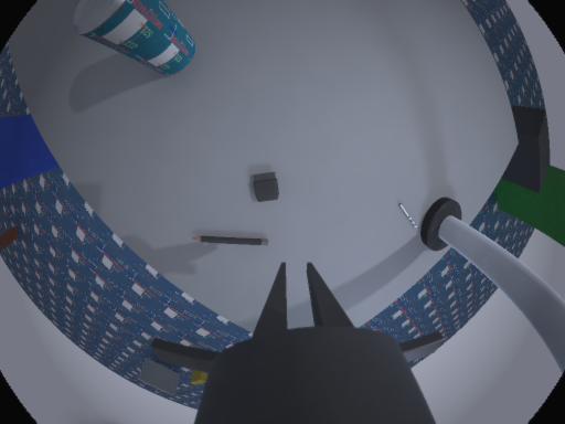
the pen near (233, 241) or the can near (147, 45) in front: the can
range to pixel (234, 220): 229 mm
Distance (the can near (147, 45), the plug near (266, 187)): 176 mm
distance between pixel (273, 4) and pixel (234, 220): 261 mm
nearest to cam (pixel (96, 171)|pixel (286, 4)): pixel (286, 4)
